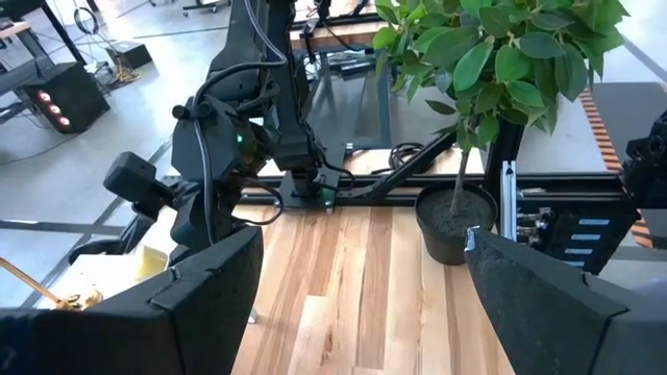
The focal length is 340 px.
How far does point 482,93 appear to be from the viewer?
31.3cm

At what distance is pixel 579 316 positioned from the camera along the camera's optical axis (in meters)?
0.06

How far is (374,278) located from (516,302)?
0.50 metres

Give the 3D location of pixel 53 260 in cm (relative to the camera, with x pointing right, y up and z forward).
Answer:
(-164.0, -41.2, 194.1)

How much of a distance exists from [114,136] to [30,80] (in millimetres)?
821

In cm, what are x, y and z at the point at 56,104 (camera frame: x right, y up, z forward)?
(-240.7, 73.7, 288.0)

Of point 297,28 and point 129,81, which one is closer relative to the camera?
point 297,28

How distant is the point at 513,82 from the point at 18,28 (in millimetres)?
4072

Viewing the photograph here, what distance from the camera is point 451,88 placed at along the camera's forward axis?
1.068 feet

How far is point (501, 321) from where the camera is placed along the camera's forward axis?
0.292 feet

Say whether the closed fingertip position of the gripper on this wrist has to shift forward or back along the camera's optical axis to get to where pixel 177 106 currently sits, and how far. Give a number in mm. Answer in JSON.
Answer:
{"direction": "forward", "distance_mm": 198}

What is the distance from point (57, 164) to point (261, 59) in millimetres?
3199

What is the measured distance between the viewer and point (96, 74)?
141.01 inches

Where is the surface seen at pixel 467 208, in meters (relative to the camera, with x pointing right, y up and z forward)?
(0.206, -0.029, 0.527)

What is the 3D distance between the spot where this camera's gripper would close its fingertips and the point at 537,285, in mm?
49

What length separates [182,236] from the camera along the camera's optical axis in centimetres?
33.6

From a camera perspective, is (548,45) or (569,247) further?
(569,247)

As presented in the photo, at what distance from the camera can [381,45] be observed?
0.39 meters

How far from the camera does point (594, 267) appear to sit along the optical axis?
27.06 inches

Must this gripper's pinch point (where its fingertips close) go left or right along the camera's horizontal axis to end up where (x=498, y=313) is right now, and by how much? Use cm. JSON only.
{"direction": "right", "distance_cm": 3.4}

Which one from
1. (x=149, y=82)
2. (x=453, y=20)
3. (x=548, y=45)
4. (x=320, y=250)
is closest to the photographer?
(x=548, y=45)

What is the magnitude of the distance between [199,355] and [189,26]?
544.8cm

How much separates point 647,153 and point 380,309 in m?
0.49

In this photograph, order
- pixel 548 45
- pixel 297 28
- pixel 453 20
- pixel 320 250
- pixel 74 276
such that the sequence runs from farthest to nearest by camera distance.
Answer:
pixel 297 28, pixel 320 250, pixel 74 276, pixel 453 20, pixel 548 45

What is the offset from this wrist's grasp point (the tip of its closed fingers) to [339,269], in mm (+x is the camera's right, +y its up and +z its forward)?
(-4, -119, 480)

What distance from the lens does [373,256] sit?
599mm

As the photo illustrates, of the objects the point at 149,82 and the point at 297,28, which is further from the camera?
the point at 149,82
